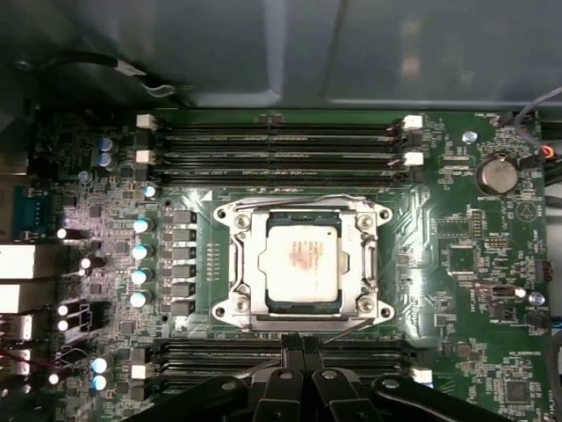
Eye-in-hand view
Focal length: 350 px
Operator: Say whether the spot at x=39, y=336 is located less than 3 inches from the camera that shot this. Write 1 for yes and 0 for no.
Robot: 0
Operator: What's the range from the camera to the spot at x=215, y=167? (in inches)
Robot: About 8.0 inches
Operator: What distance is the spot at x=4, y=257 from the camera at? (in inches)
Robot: About 6.8 inches
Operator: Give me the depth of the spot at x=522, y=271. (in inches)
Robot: About 7.9 inches
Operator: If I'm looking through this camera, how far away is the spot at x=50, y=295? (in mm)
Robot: About 195 millimetres
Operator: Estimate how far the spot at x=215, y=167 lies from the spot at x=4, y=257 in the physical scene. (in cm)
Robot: About 11.5 centimetres
